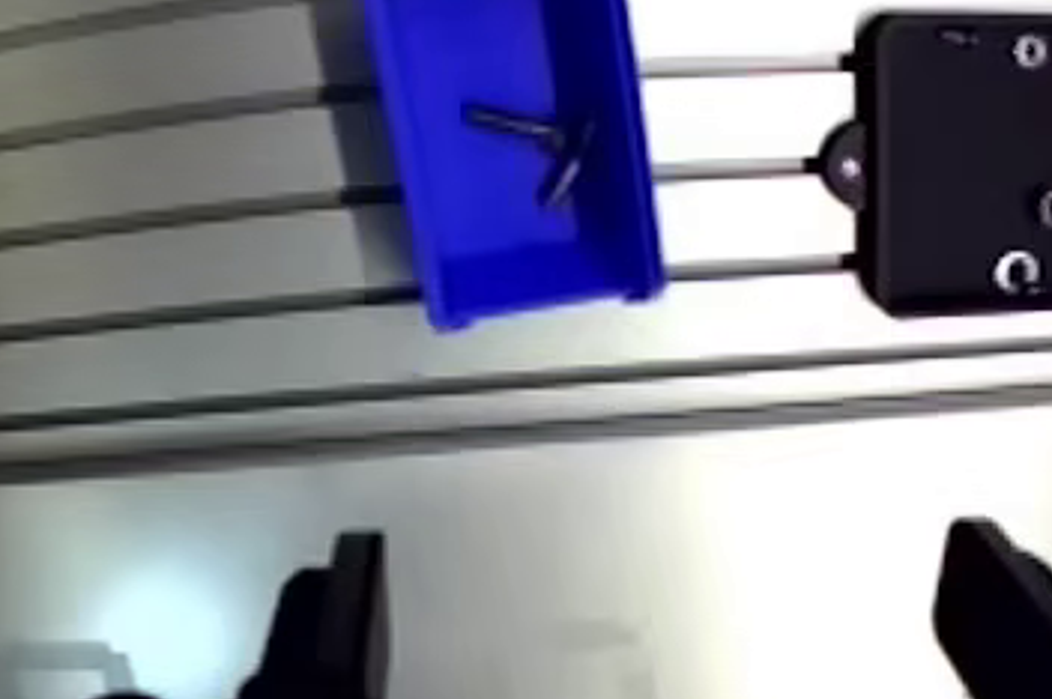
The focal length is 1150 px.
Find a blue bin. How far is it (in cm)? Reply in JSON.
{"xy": [476, 237], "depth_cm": 53.8}
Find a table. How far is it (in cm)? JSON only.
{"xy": [43, 207], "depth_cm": 53.8}
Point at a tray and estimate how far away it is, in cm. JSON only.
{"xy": [942, 144], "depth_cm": 51.2}
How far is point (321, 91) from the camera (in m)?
0.521
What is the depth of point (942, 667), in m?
0.625
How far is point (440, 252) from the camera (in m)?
0.541
